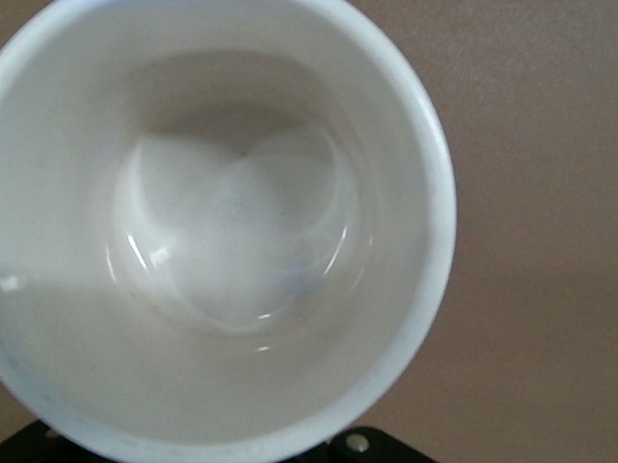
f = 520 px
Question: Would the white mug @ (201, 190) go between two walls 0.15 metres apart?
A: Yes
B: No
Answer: A: Yes

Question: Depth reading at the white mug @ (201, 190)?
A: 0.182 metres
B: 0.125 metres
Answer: A: 0.182 metres

